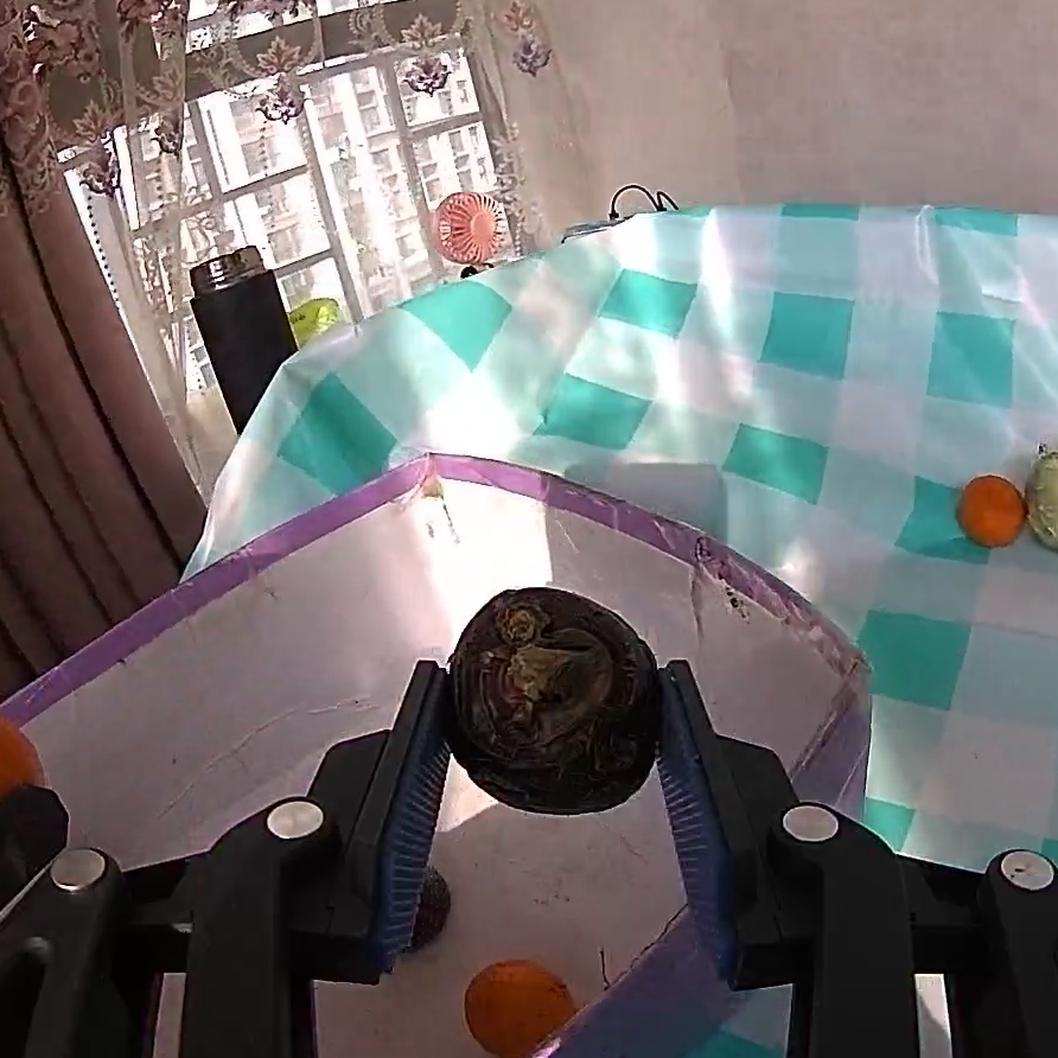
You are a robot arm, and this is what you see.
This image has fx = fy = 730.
- Width of the dark brown wrinkled fruit at <555, 689> please. Round it.
- 3cm
- Distance, the dark brown wrinkled fruit at <555, 689> to the small orange at <522, 1005>? Round it.
- 16cm
- The small orange at <522, 1005> — depth? Round it.
- 19cm
